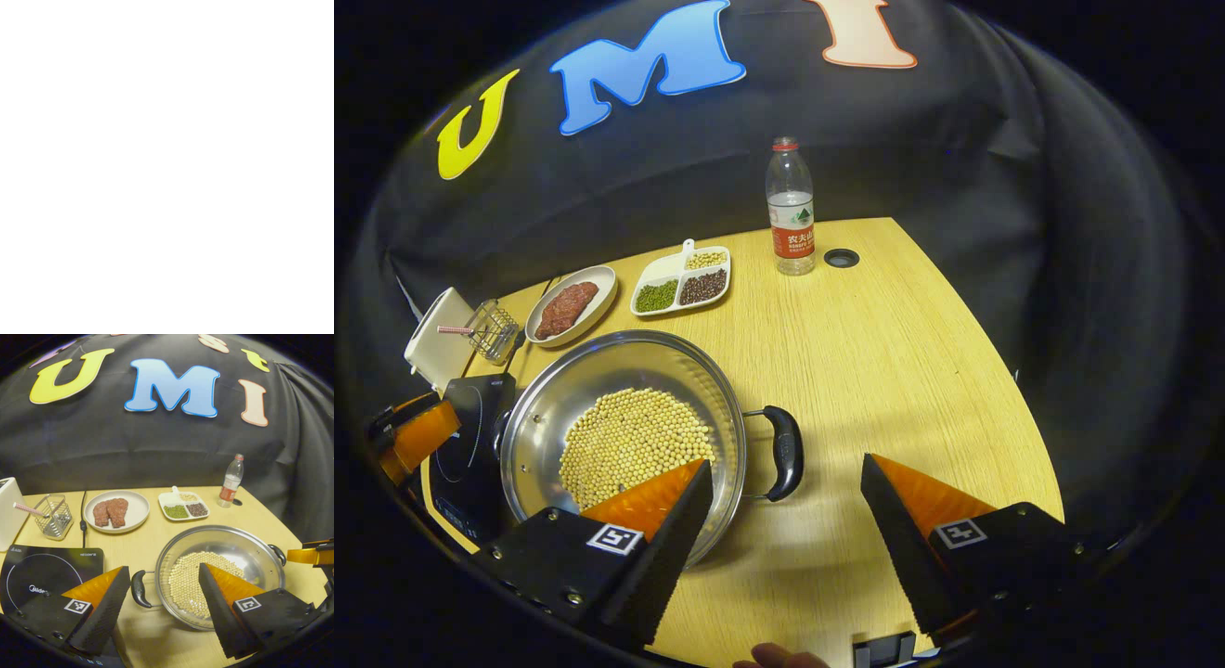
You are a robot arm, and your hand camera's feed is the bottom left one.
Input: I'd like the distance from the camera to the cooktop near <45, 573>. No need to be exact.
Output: 0.19 m
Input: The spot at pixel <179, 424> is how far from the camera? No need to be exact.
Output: 0.50 m
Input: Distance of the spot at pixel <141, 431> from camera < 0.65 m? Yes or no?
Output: yes
